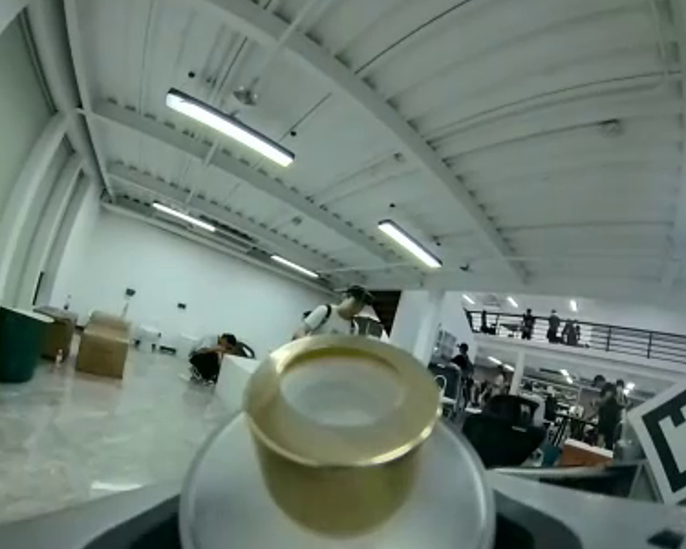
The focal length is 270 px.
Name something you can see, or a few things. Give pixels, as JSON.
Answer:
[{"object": "gold cap", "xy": [339, 427]}]

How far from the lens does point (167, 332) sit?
4660 millimetres

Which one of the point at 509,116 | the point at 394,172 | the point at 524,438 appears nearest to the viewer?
the point at 524,438

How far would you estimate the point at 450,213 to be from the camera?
320.7 cm

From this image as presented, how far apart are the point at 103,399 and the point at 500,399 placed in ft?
10.631

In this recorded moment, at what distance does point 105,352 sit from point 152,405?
97.0 cm

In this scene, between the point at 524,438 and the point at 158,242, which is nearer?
the point at 524,438

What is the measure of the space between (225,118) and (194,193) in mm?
2592

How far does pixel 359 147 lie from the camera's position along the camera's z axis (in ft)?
8.607

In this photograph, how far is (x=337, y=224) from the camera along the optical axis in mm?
4164

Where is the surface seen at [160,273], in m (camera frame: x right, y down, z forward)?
(-3.430, -0.137, 4.676)

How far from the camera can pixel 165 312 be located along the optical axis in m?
4.681

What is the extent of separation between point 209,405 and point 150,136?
317.4 centimetres

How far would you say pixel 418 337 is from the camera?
15.932 ft

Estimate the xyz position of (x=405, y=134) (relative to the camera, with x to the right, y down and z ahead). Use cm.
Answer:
(48.2, -111.0, 211.9)

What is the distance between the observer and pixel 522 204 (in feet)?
8.527

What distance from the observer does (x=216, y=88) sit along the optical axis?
2.157m

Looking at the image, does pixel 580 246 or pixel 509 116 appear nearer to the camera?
pixel 509 116
